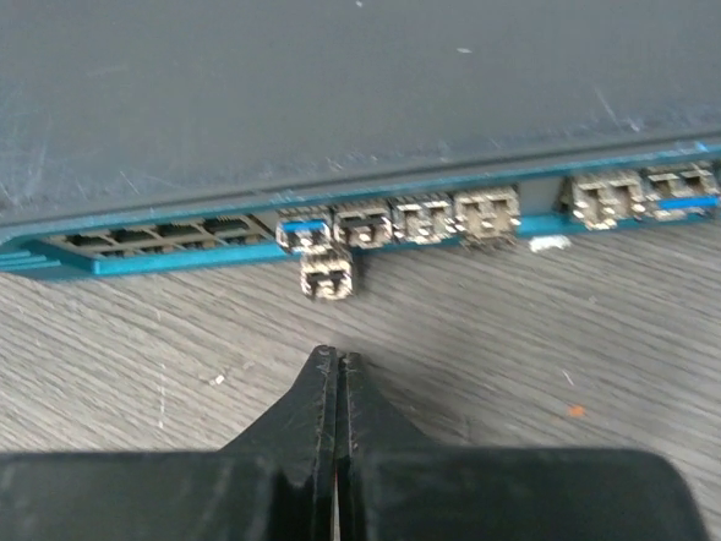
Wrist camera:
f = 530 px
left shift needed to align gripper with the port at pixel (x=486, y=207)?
No

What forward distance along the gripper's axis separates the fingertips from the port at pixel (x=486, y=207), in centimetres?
1.0 cm

